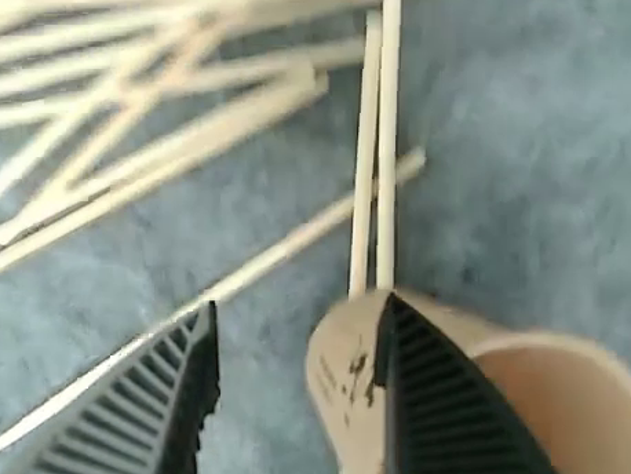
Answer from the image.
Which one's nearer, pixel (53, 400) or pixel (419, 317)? Pixel (419, 317).
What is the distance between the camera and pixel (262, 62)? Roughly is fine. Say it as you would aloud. Twenty centimetres.
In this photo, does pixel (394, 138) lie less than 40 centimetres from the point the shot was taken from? Yes.
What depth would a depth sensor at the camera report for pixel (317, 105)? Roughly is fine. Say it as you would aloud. Twenty centimetres.
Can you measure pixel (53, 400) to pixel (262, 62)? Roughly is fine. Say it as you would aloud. Fourteen centimetres.
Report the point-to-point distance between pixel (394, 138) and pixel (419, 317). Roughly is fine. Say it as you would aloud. Nine centimetres.
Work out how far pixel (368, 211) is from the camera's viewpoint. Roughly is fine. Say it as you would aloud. Twenty-one centimetres.
